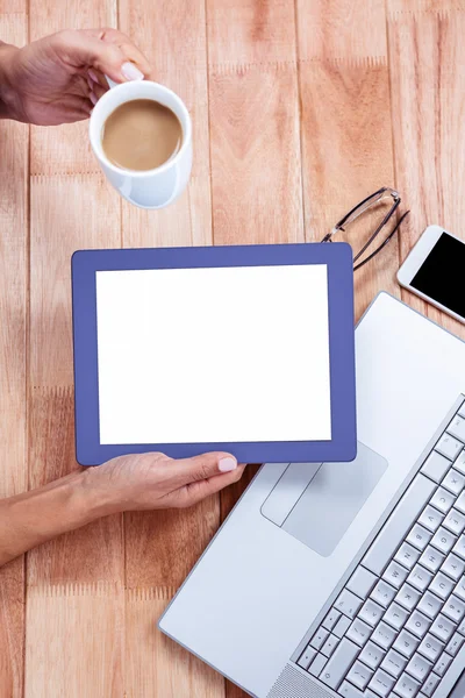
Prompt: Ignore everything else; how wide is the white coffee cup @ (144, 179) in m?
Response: 0.075 m

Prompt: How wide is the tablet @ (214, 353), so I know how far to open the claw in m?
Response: 0.243 m

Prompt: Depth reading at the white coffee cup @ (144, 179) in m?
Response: 0.841 m

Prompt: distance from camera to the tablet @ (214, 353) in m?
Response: 0.953 m

